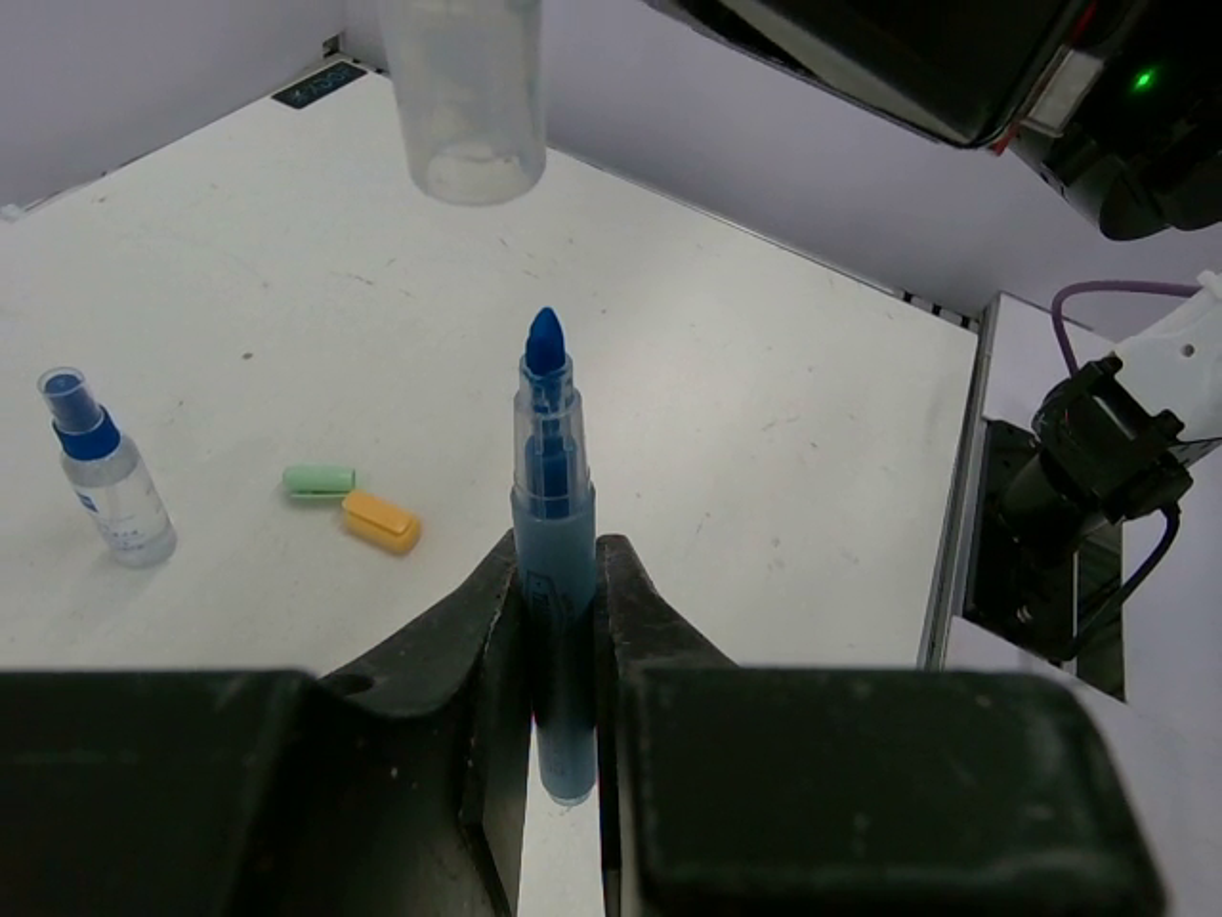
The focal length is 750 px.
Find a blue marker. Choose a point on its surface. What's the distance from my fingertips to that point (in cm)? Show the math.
Where the fingertips would meet: at (569, 550), depth: about 14.9 cm
Blue marker: at (554, 491), depth: about 9.7 cm
Forward = object depth - fingertip depth = 9.7 - 14.9 = -5.2 cm
Right of the fingertips: about 0.0 cm
Down from the fingertips: about -1.3 cm
Straight-line distance = sqrt(forward^2 + right^2 + down^2) = sqrt((-5.2)^2 + 0.0^2 + (-1.3)^2) = 5.4 cm
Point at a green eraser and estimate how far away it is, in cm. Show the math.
Location: (308, 482)
Edge pixels: (283, 481), (354, 481)
Apparent span = 354 - 283 = 71 px
Physical span: about 4.1 cm
Distance = focal length * physical span / apparent span = 750 * 4.1 / 71 = 43.3 cm
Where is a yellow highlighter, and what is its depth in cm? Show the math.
Location: (375, 520)
Edge pixels: (341, 503), (416, 540)
Apparent span = sqrt((416 - 341)^2 + (540 - 503)^2) = 84 px
Physical span: about 4.9 cm
Distance = focal length * physical span / apparent span = 750 * 4.9 / 84 = 43.8 cm
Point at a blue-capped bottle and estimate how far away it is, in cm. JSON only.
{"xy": [104, 467], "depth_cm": 34.2}
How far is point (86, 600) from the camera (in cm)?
38.7
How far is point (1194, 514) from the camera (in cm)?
59.5
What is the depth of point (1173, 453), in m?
0.419
